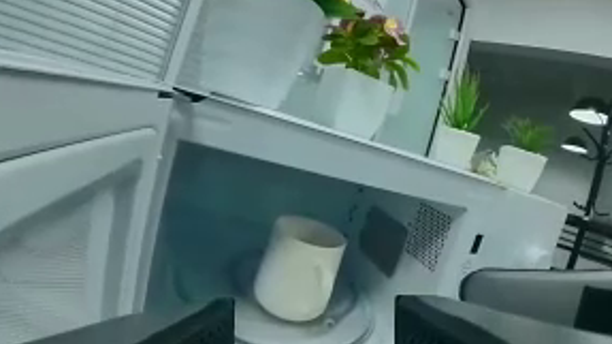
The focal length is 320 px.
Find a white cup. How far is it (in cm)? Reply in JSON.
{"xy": [301, 263], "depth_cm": 30.4}
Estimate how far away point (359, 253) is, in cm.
47.3
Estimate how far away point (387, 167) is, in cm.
26.8
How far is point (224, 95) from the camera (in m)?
0.260
